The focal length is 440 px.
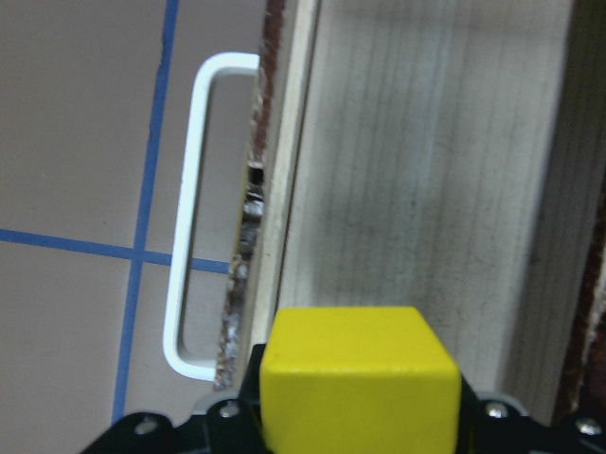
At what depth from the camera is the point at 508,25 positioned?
0.810 ft

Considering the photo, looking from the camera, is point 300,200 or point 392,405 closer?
point 392,405

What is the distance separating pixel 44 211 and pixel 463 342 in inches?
13.39

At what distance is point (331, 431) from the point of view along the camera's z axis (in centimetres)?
11.9

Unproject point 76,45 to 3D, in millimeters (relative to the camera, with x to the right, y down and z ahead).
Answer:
(-189, -151, 360)

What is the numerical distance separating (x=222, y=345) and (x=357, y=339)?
0.084 meters

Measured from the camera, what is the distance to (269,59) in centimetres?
18.3

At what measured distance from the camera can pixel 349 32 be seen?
24.9cm

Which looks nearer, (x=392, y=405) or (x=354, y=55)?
(x=392, y=405)

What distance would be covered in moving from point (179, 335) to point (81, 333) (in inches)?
7.64

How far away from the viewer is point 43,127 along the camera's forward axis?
1.191 feet

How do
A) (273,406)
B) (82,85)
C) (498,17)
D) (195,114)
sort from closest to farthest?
(273,406)
(195,114)
(498,17)
(82,85)

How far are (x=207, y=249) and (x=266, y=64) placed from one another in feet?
0.721

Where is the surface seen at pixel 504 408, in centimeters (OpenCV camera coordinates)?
(5.0, 4.5, 11.1)

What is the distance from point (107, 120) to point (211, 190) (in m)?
0.103

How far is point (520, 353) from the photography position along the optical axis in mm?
259

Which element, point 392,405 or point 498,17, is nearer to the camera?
point 392,405

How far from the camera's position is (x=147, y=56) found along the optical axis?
0.362m

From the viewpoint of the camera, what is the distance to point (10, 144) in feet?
1.191

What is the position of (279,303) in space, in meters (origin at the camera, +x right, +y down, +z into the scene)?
(-0.015, 0.044, 0.259)

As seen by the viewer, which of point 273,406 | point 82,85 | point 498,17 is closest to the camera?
point 273,406

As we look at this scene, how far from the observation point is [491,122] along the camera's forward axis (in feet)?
0.819

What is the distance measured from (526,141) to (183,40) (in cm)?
27.5
